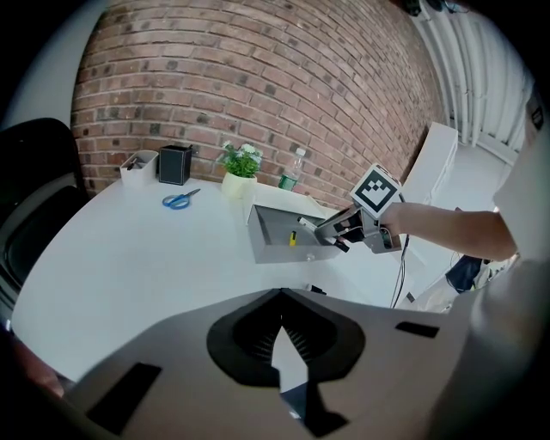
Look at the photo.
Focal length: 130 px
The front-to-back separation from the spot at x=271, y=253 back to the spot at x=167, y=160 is 0.08 m.
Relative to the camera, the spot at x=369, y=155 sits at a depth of 0.67 m.
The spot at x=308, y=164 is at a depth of 0.60 m.
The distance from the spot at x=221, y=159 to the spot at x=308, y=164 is 0.41 m.
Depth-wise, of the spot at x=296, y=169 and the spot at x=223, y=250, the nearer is the spot at x=223, y=250.
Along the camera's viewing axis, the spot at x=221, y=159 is 0.37 m out.
